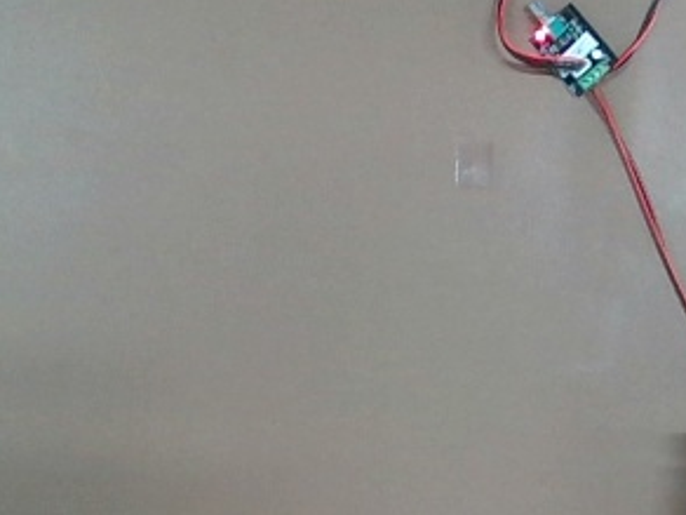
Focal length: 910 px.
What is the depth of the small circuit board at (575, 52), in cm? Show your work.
True size ≈ 6.5 cm
Opposite edges: (535, 3), (599, 81)
Apparent size = √((599 - 535)² + (81 - 3)²) = 101 px
Depth = focal length · true size / apparent size = 910 · 6.5 / 101 = 58.6 cm
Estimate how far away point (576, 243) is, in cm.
59.9
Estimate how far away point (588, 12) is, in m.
0.583
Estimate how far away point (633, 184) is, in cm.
59.6
